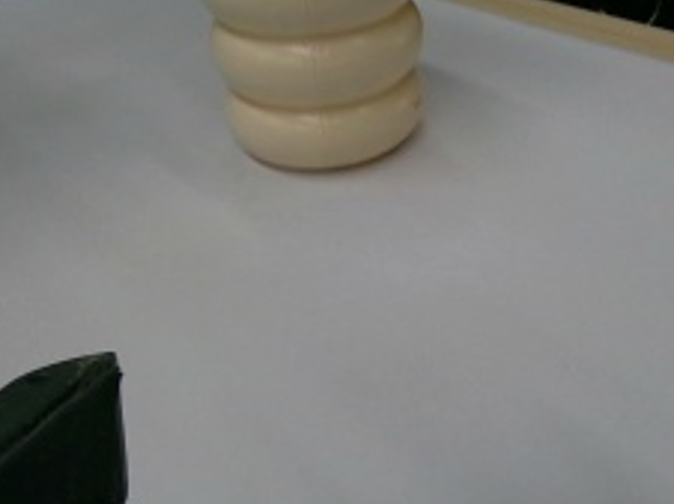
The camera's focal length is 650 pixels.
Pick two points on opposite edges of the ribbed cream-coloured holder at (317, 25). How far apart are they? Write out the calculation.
Actual size ≈ 8.8 cm
Opposite edges: (222, 68), (413, 68)
Apparent size = 413 - 222 = 191 px
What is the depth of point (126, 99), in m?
0.399
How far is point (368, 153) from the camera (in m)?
0.315
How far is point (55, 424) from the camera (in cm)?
7.1
